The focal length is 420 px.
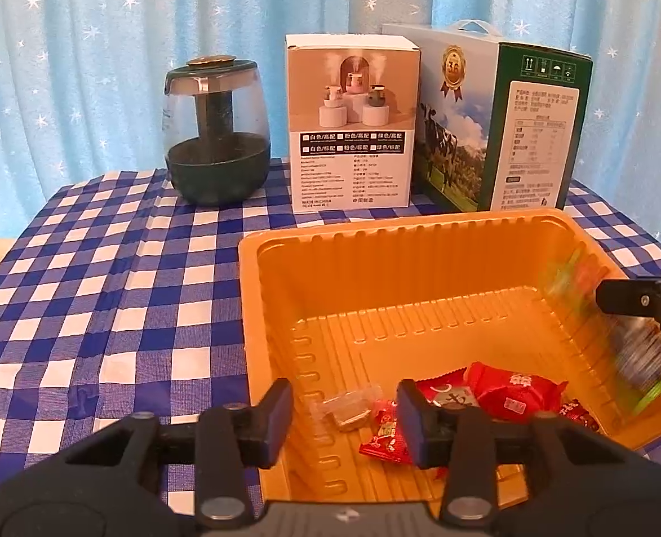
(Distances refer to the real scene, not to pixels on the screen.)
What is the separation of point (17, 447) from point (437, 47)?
0.53m

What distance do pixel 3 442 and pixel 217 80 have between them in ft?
1.31

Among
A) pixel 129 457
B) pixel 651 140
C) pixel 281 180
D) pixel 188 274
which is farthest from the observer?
pixel 651 140

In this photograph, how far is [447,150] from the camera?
433 mm

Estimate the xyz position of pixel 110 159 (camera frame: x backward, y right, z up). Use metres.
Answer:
(-0.780, -0.463, 0.233)

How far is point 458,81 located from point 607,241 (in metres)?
0.26

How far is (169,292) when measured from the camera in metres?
0.35

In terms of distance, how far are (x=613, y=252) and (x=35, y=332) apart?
59.4 cm

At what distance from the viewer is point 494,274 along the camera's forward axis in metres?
0.34

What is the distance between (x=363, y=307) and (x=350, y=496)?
0.15 metres

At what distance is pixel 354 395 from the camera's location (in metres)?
0.25

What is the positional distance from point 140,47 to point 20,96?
31.7 centimetres

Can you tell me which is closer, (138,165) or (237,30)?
(237,30)

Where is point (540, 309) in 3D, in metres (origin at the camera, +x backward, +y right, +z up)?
(-0.327, 0.179, -0.034)

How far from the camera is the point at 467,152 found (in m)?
0.40

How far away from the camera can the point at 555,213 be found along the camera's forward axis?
32.7cm

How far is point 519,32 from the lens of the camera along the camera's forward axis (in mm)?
562

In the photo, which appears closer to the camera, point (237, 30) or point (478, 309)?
point (478, 309)

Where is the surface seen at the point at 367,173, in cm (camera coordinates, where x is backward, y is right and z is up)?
(-45.2, 4.0, 10.4)

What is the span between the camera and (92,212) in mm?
480

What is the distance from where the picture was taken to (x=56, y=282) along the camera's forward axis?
1.176ft

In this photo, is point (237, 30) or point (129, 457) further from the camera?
point (237, 30)

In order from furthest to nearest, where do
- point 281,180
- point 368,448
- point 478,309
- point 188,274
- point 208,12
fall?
point 208,12
point 281,180
point 188,274
point 478,309
point 368,448
